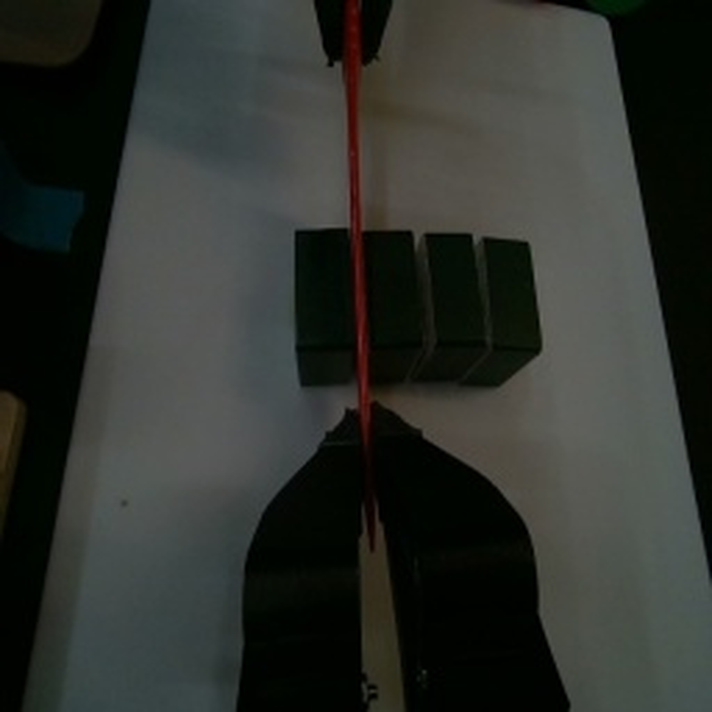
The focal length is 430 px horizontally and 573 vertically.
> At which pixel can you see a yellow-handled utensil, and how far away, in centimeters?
No yellow-handled utensil in this image.
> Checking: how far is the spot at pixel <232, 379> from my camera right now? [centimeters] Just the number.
16.5
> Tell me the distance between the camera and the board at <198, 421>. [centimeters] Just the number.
15.9
